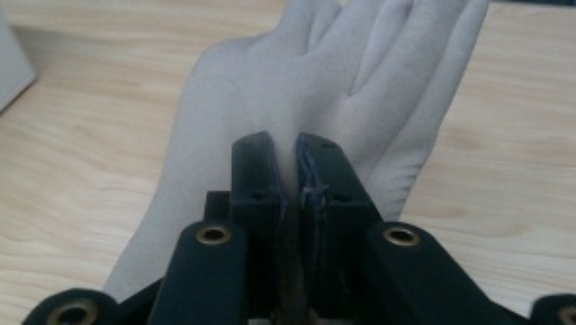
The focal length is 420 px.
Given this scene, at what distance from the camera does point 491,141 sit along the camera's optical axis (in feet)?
0.974

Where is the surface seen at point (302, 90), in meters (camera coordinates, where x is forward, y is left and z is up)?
(0.100, -0.003, 0.017)

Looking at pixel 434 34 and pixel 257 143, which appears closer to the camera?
pixel 257 143

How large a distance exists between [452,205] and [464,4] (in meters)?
0.157

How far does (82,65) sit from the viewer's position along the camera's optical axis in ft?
1.188

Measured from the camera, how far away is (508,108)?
31.8 centimetres

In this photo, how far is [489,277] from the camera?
23.5cm

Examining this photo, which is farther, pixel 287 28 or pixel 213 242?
pixel 287 28

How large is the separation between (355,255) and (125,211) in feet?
0.716

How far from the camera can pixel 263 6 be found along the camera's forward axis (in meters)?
0.419

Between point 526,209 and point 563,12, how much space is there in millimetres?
233

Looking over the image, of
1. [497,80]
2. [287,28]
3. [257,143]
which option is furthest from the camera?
[497,80]

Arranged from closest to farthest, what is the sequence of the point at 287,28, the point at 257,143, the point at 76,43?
the point at 257,143 → the point at 287,28 → the point at 76,43

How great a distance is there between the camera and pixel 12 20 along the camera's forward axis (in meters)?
0.415

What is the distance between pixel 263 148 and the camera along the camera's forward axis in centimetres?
9.0

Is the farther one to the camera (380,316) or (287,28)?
(287,28)

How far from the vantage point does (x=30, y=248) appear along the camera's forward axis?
243 mm

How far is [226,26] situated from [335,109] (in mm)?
326

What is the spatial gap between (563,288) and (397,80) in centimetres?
18.8

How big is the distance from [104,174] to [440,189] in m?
0.220

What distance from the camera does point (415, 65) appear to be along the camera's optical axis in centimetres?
10.8

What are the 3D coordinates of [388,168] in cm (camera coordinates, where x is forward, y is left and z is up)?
(10.6, -2.4, -0.1)

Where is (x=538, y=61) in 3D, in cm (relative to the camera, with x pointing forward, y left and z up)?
(35.2, -19.5, 8.0)
